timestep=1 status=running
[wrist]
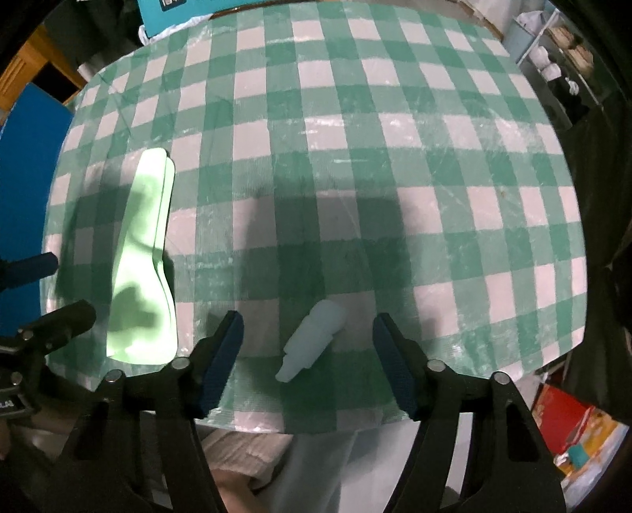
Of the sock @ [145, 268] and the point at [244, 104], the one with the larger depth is the point at [244, 104].
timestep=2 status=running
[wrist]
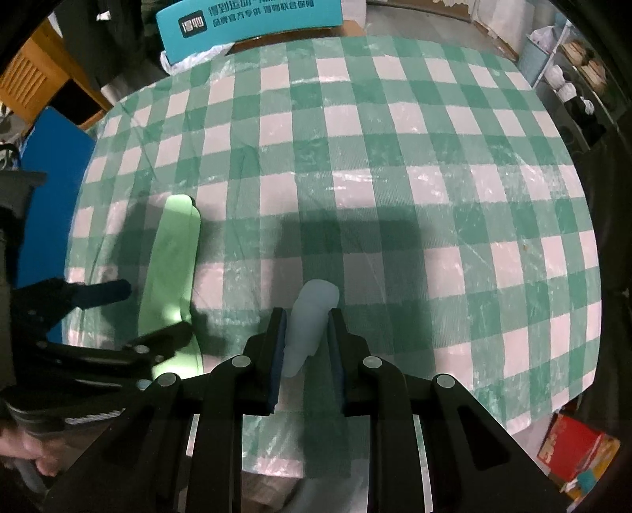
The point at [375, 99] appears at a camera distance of 184 mm.
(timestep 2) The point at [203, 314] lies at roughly 166 mm from the camera.
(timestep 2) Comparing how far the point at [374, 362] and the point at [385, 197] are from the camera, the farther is the point at [385, 197].
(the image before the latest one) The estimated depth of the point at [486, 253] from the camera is 144 mm.
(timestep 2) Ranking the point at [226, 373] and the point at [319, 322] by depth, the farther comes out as the point at [319, 322].
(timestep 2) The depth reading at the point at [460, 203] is 159 mm.
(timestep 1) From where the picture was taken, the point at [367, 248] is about 152 mm away.
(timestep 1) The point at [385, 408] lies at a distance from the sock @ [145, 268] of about 175 mm.
